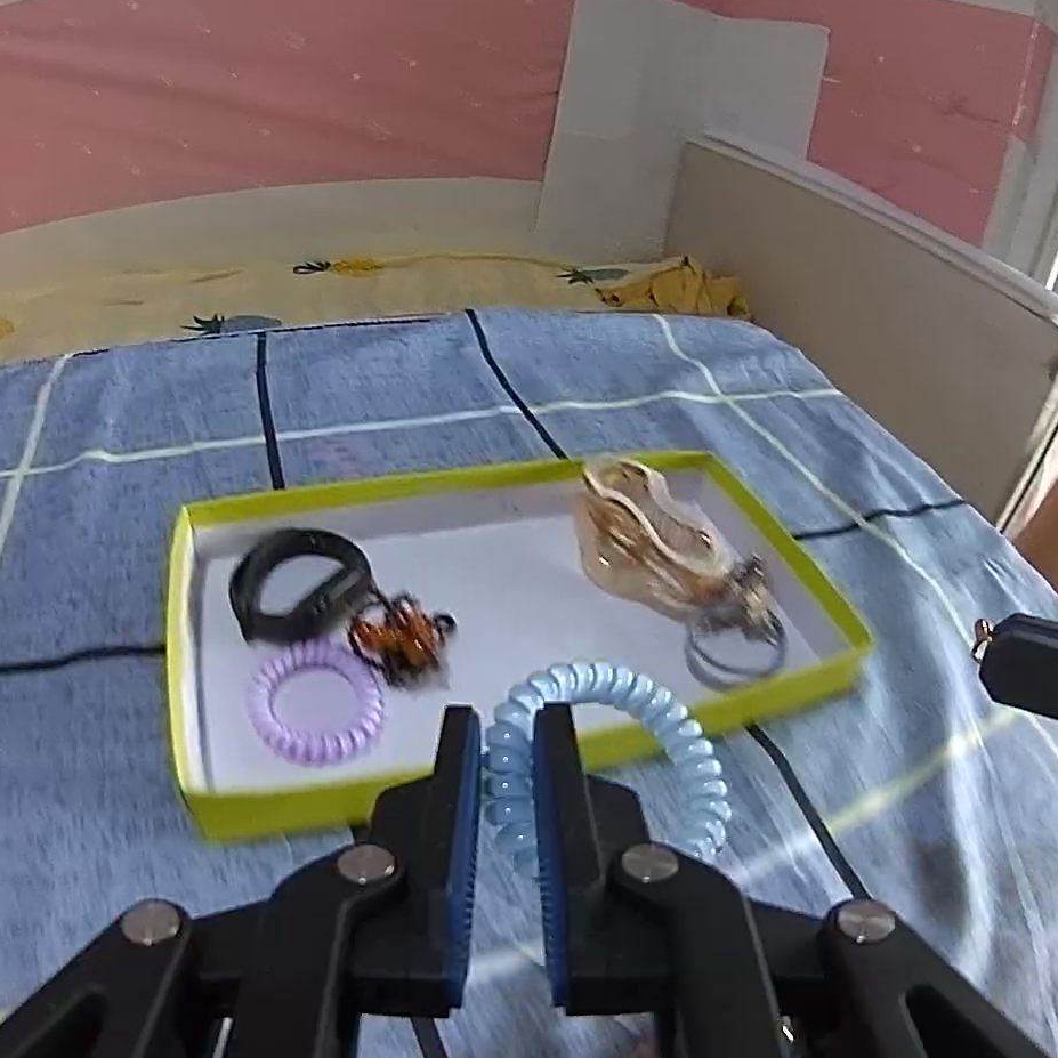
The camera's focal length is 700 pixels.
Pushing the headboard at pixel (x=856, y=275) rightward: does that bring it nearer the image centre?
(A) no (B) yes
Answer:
A
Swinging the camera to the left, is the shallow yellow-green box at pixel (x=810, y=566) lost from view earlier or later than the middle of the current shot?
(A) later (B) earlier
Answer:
B
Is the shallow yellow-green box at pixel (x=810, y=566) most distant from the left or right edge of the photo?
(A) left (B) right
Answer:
A
